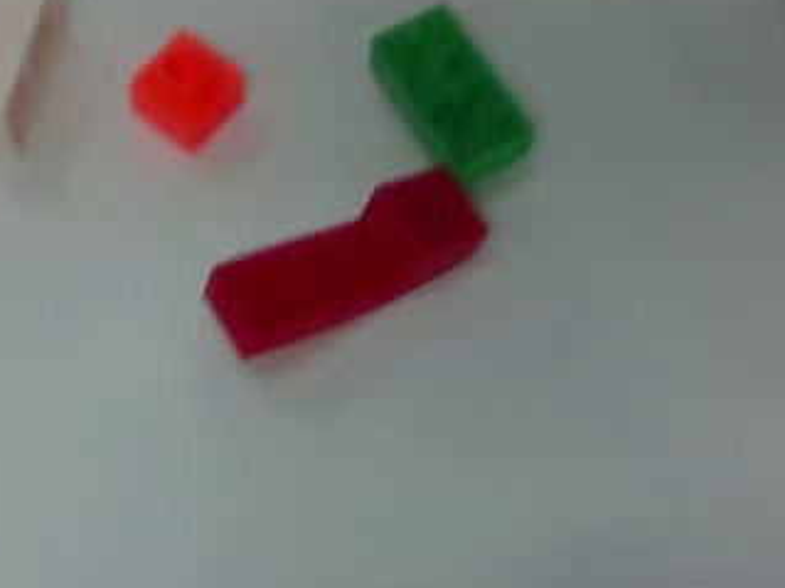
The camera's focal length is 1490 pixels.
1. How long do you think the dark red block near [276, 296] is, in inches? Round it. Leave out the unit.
2
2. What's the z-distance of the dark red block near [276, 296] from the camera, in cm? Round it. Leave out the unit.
25
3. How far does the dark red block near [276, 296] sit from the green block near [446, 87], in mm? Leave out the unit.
50
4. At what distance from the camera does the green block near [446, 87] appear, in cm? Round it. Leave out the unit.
26
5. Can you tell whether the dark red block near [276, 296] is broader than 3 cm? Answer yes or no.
no
